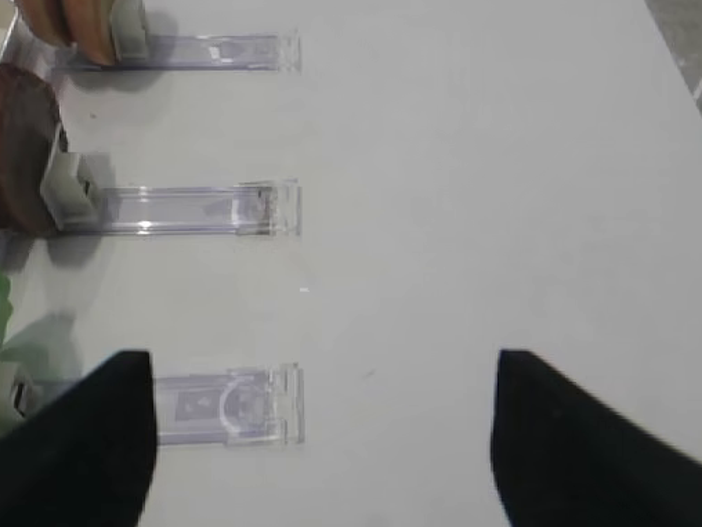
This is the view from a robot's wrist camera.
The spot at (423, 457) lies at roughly 32.4 centimeters from the camera.
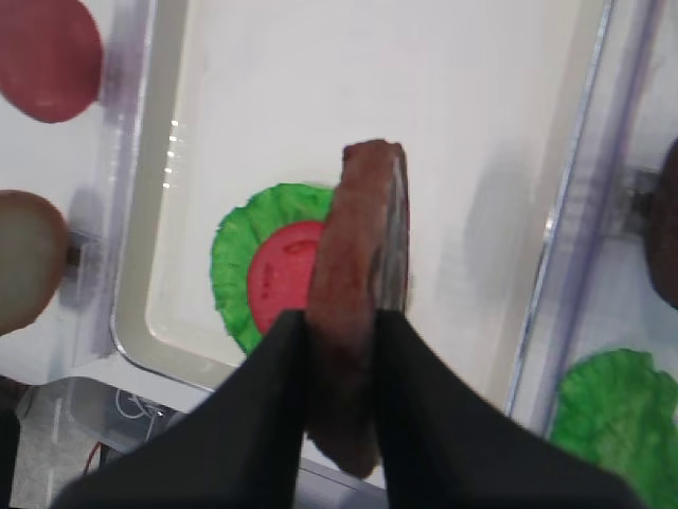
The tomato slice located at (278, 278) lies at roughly 30.5 centimeters from the camera.
